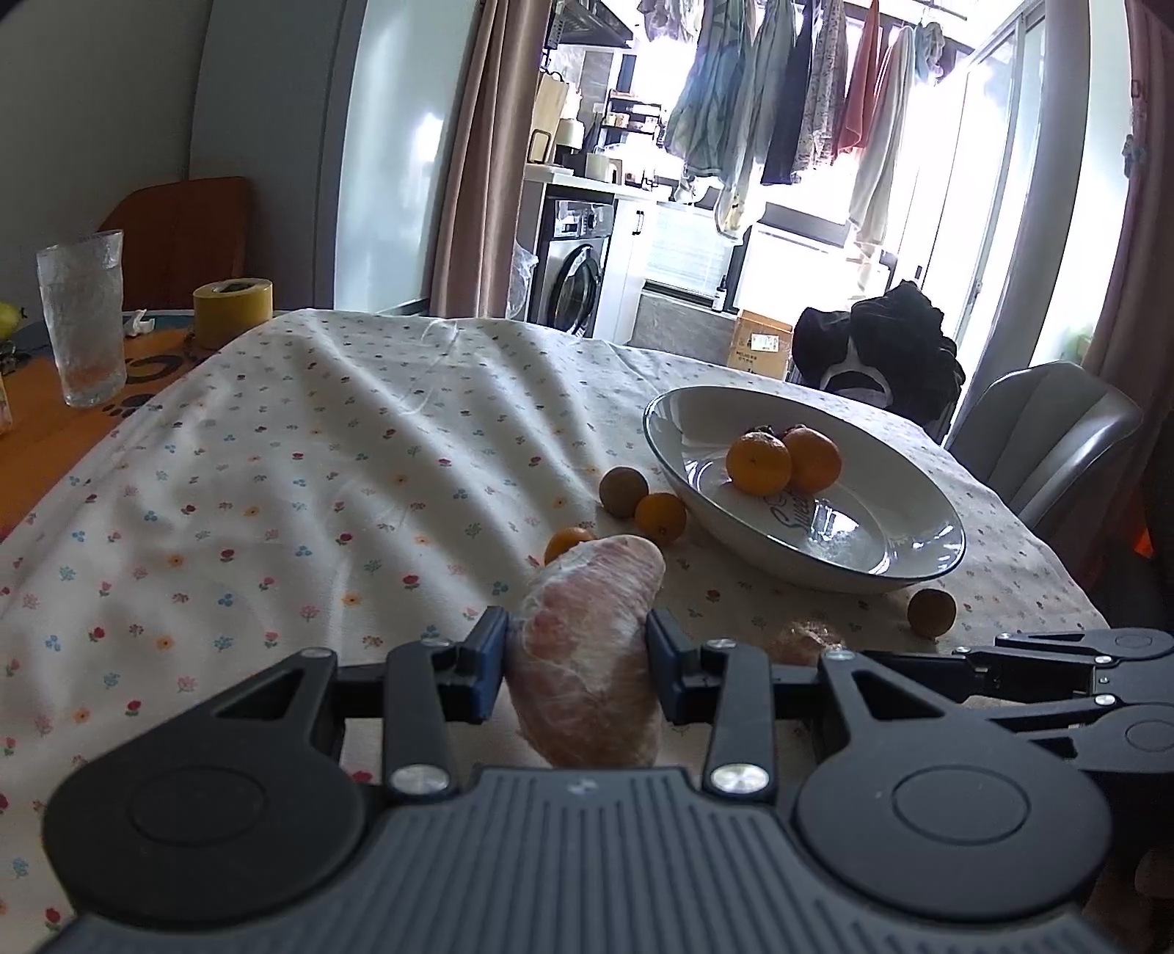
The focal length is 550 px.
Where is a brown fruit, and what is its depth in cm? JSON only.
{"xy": [624, 492], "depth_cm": 27.7}
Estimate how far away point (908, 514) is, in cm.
30.7
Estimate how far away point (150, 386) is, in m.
0.324
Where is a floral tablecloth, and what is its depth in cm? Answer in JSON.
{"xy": [257, 478], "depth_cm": 24.9}
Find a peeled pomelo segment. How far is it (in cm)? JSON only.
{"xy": [587, 646], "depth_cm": 12.8}
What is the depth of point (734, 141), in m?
1.710
